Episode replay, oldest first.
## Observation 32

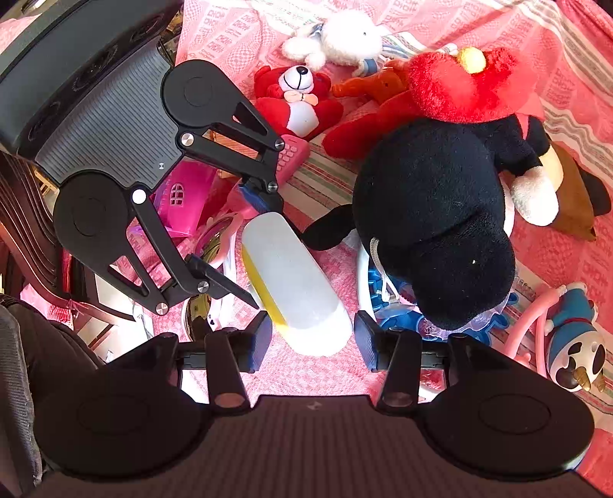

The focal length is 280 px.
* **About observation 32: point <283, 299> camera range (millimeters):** 126
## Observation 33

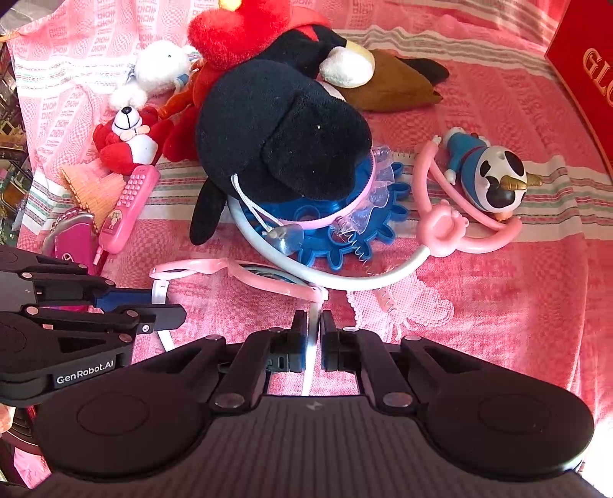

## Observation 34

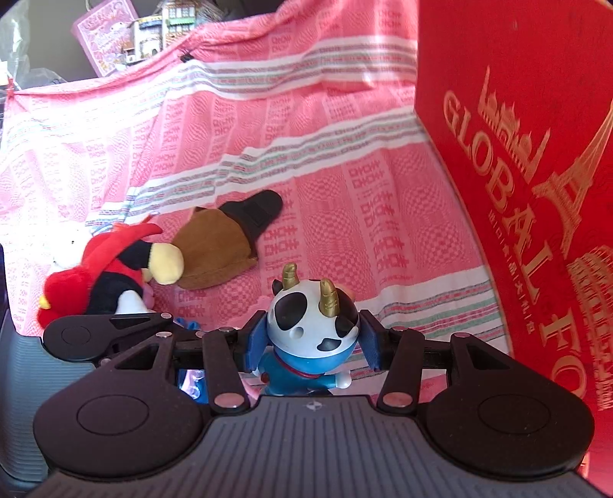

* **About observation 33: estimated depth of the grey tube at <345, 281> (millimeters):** 162
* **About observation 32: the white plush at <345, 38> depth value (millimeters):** 264
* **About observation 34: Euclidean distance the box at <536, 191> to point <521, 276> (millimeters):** 64
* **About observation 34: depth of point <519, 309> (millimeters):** 166
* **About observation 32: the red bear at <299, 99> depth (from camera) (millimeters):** 257
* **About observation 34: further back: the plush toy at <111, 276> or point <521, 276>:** plush toy at <111, 276>
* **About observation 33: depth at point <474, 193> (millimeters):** 173
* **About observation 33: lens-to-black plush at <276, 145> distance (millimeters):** 128
